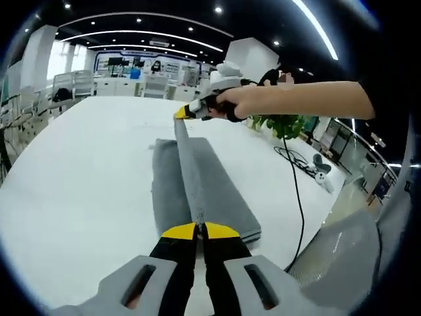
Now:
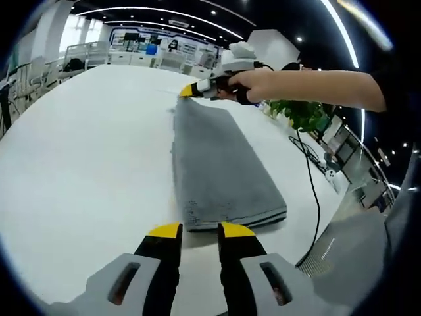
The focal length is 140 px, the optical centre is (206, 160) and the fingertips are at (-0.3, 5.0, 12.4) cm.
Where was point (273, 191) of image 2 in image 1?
[248, 215]
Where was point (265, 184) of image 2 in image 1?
[240, 209]
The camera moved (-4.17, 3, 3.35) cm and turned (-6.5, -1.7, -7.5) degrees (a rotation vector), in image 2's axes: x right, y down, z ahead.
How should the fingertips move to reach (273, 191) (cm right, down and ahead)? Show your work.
In image 1: (248, 215)
Lens distortion: too large to triangulate
Estimated depth ≈ 21.5 cm
Right of the camera ≈ 11.6 cm
Down from the camera ≈ 5.4 cm
Offset = (right, down, depth) − fingertips = (11.6, 5.4, 21.5) − (-0.3, 5.0, 12.4) = (11.9, 0.4, 9.1) cm
Between the fingers? no
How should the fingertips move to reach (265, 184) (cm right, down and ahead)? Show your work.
In image 1: (240, 209)
Lens distortion: too large to triangulate
Estimated depth ≈ 22.3 cm
Right of the camera ≈ 10.2 cm
Down from the camera ≈ 4.2 cm
Offset = (right, down, depth) − fingertips = (10.2, 4.2, 22.3) − (-0.3, 5.0, 12.4) = (10.5, -0.8, 9.9) cm
Between the fingers? no
